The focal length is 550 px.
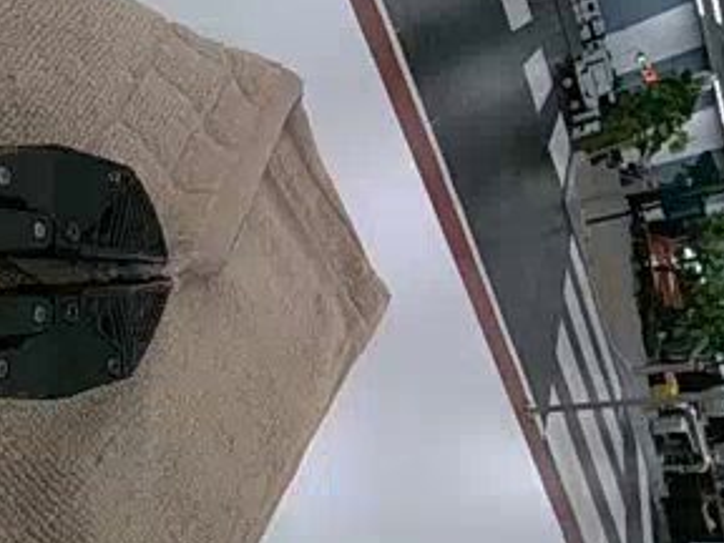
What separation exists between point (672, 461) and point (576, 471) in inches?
146.45

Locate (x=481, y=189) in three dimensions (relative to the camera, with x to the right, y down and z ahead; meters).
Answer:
(0.788, -0.540, 3.617)

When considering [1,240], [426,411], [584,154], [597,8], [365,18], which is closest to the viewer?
[1,240]

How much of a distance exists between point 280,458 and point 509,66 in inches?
224.23

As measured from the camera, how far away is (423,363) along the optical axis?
0.410m

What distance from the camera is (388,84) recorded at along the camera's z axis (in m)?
2.663

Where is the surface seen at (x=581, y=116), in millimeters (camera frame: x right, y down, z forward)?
(3365, -2369, 8376)

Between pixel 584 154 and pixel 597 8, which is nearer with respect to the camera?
pixel 584 154

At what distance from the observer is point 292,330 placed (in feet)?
0.887

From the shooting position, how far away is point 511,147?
4652 millimetres

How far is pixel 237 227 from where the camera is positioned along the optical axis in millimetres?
239

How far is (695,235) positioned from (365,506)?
1231.6cm

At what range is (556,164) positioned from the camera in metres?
6.442

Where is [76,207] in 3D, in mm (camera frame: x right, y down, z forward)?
(-77, -17, 145)

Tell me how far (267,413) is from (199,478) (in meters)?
0.044

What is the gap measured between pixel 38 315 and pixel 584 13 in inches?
513.59

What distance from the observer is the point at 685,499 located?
6.679 meters

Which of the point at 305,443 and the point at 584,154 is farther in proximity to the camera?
the point at 584,154

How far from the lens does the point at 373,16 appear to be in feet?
8.790

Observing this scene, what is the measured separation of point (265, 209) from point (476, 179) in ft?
11.358

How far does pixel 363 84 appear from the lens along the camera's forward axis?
1.386 ft

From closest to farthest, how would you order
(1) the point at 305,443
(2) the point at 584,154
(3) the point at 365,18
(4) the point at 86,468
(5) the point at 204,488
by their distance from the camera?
(4) the point at 86,468
(5) the point at 204,488
(1) the point at 305,443
(3) the point at 365,18
(2) the point at 584,154

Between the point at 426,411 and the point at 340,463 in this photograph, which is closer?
the point at 340,463
